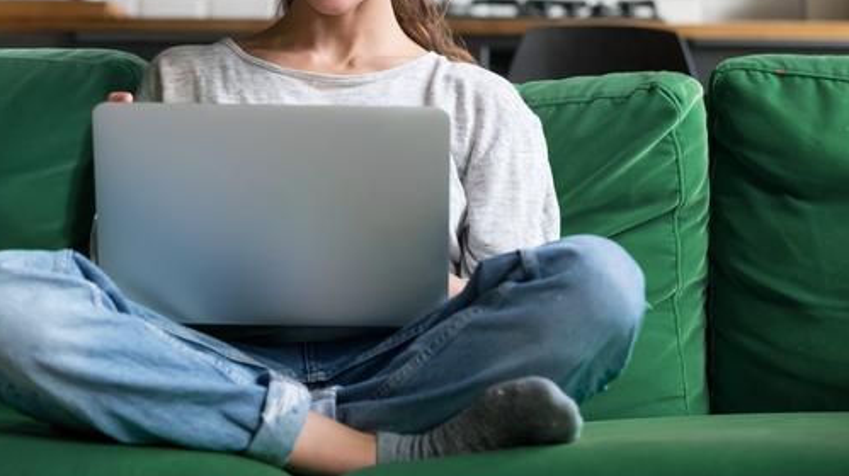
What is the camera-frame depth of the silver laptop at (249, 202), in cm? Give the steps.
Edge pixels: (95, 213), (448, 219)
Real size parallel to the image plane ≈ 34.1 cm
Apparent size = √((448 - 95)² + (219 - 213)²) = 353 px
Focal length ≈ 1670 px
Depth = focal length · real size / apparent size = 1670 · 34.1 / 353 = 161.3 cm
